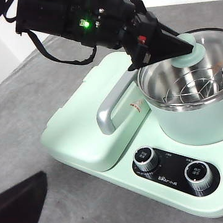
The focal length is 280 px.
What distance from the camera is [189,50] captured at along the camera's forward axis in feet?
1.16

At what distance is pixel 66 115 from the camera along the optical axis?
0.54 m

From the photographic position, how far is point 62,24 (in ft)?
1.04

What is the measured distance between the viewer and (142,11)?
33.2 centimetres

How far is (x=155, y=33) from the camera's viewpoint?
332 millimetres

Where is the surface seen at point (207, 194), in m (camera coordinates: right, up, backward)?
(0.120, -0.104, -0.340)

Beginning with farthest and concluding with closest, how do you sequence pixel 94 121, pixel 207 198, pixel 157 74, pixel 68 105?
pixel 68 105
pixel 94 121
pixel 157 74
pixel 207 198

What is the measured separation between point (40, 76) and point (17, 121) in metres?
0.17

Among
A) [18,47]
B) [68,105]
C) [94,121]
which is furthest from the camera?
[18,47]

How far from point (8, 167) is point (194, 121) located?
18.08 inches

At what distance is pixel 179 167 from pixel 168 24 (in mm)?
491

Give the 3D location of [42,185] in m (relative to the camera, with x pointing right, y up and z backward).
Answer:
(-0.029, -0.031, -0.122)

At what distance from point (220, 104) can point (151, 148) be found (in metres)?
0.12

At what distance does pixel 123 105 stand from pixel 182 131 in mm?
113

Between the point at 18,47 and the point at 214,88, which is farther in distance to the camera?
the point at 18,47

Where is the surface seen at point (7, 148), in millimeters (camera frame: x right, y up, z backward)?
(-249, -88, -703)

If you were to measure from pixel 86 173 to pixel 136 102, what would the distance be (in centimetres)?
17.0

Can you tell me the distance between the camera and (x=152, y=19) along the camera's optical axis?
0.33 meters

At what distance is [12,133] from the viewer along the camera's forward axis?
735 millimetres

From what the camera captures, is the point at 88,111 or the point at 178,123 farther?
the point at 88,111

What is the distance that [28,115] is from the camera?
0.76 metres

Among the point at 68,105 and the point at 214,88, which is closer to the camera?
the point at 214,88

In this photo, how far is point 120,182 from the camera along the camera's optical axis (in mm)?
423
